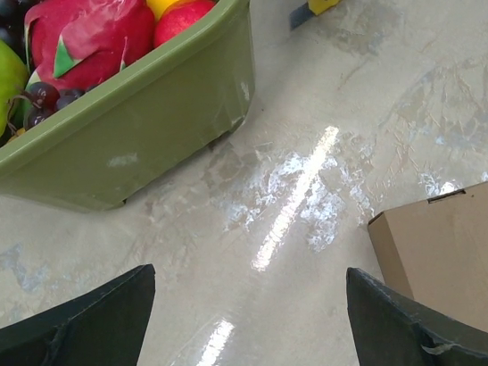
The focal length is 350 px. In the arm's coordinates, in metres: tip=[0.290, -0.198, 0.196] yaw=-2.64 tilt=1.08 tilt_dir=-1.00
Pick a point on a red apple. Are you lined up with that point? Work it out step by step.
Red apple: pixel (179, 17)
Going straight down, the gripper lands at: (281, 289)
Gap right in the image ≈ -0.070 m
Gap up in the image ≈ 0.206 m
Image right, in the arm's axes = (cos(yaw), sin(yaw)) = (cos(-2.64), sin(-2.64)) = (-0.877, -0.481)
Image up, in the arm's axes = (-sin(yaw), cos(yaw)) = (0.481, -0.877)
Move = gap right * image right + gap up * image up = -0.070 * (-0.877, -0.481) + 0.206 * (0.481, -0.877) = (0.160, -0.147) m
Goal = tip + move = (0.290, -0.198) + (0.160, -0.147) = (0.450, -0.345) m
Distance to move = sqrt(0.160^2 + (-0.147)^2) = 0.217 m
Lined up (within 0.02 m)? 0.217 >= 0.02, so no
